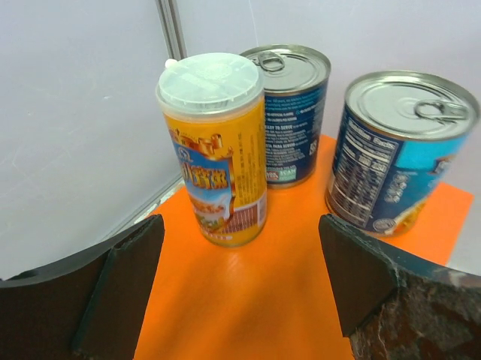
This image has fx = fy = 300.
Q: In the camera image, which side of the hand is the tall yellow can at (209, 93) on: right or left?
A) left
B) right
A: A) left
Q: On which side of the short pale-lidded can at (408, 120) do the gripper's jaws appear in the photo, left or right?
A) right
B) left
A: B) left
Q: In the direction the gripper is pointing, would moving 5 inches take the fingertips beyond the tall yellow can at (209, 93)?
A) Yes
B) No
A: A) Yes
Q: Does a forward move of 1.7 inches take the gripper's fingertips past the short pale-lidded can at (408, 120)?
A) No
B) Yes
A: A) No
